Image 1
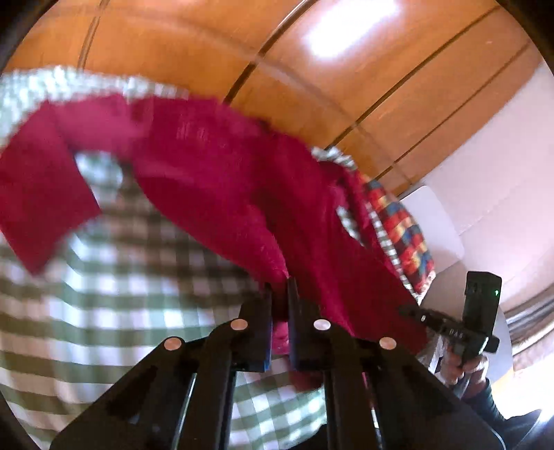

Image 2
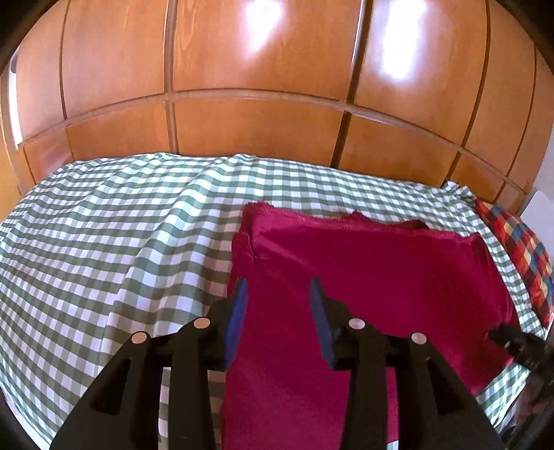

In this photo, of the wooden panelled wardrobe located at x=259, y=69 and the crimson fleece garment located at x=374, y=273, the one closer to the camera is the crimson fleece garment.
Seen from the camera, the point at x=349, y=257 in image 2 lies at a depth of 22.5 cm.
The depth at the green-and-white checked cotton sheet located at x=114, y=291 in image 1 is 13.3 cm.
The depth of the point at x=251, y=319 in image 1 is 8.6 cm.
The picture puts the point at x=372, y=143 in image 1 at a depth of 69.3 cm.
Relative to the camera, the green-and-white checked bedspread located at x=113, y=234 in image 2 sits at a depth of 24.5 cm.
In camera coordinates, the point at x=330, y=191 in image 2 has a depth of 35.6 cm.
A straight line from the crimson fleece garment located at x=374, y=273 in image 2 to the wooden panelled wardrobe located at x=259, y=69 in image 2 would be 42.1 cm long.
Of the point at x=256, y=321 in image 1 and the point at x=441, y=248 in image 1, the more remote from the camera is the point at x=441, y=248 in image 1.
